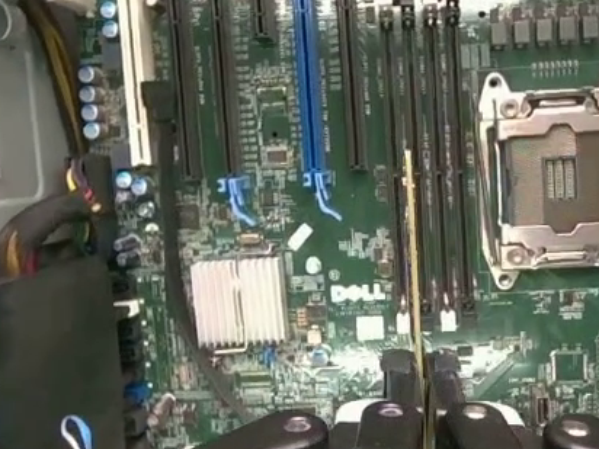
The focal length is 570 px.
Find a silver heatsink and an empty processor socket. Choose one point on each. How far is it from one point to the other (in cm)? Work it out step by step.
Silver heatsink: pixel (239, 302), depth ≈ 28.2 cm
Empty processor socket: pixel (557, 179), depth ≈ 27.2 cm
Offset in the image plane ≈ 16.5 cm
Depth offset = 28.2 - 27.2 = 1.0 cm
Distance = √(offset in the image plane² + depth offset²) = √(16.5² + 1.0²) = 16.5 cm
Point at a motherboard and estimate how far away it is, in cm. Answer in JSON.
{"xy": [345, 265], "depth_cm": 28.5}
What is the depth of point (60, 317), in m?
0.229
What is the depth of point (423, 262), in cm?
27.9
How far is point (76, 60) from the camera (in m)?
0.280
